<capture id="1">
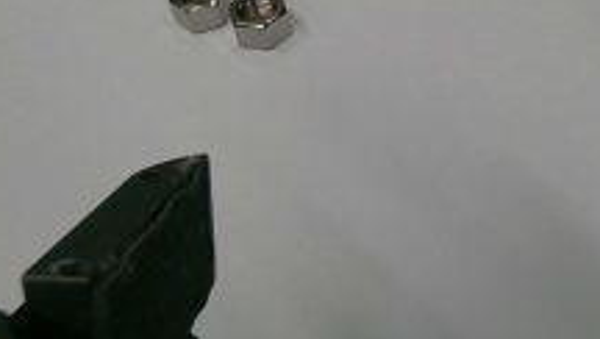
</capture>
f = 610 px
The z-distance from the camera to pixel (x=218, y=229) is 19.3cm.
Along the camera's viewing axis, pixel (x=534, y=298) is 16.1cm out.
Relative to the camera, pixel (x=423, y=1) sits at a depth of 23.4cm.
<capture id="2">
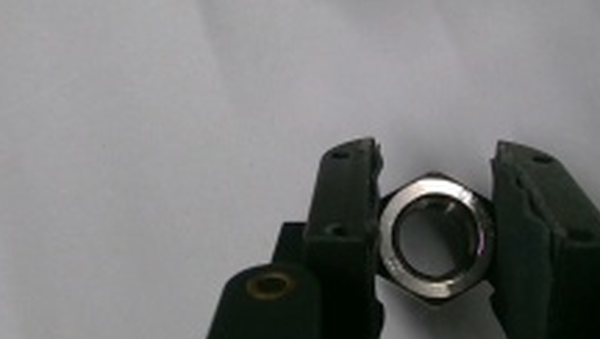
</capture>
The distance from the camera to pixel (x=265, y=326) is 6.3cm.
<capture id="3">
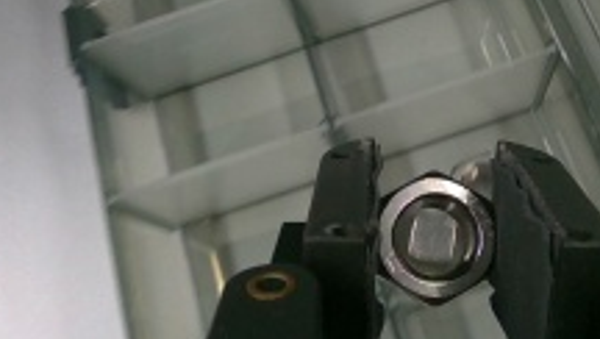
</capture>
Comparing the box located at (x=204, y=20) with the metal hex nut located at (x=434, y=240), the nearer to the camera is the metal hex nut.
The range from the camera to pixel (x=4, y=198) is 23.0cm.
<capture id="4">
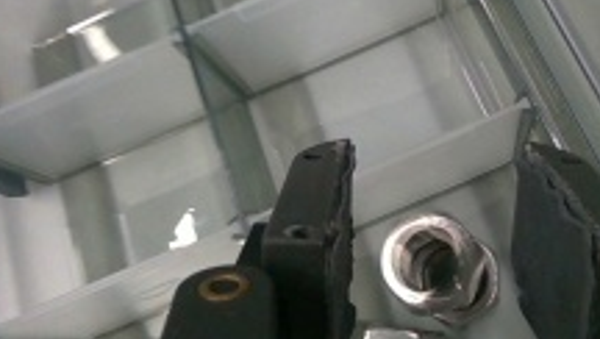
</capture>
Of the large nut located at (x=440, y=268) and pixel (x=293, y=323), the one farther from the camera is the large nut located at (x=440, y=268).
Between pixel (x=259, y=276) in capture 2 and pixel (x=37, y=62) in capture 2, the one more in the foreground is pixel (x=259, y=276) in capture 2.
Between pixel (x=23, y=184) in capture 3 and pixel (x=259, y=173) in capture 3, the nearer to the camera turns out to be pixel (x=259, y=173) in capture 3.
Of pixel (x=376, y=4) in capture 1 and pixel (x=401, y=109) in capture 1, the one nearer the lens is pixel (x=401, y=109) in capture 1.
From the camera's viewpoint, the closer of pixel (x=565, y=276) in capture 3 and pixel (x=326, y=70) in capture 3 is pixel (x=565, y=276) in capture 3.
